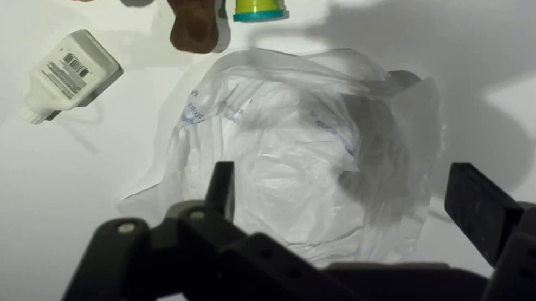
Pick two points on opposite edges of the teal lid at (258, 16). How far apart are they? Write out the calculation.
Physical span ≈ 5.0 cm
Edge pixels: (233, 18), (284, 14)
Span in the image = √((284 − 233)² + (18 − 14)²) = 51 px
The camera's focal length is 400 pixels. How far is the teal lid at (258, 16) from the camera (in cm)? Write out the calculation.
Depth = focal length × physical span / span in the image = 400 × 5.0 / 51 = 39.2 cm
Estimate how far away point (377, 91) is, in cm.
43.9
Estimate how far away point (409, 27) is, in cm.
41.8
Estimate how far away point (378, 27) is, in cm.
41.8
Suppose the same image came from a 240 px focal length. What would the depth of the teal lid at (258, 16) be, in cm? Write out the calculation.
Depth = focal length × physical span / span in the image = 240 × 5.0 / 51 = 23.5 cm
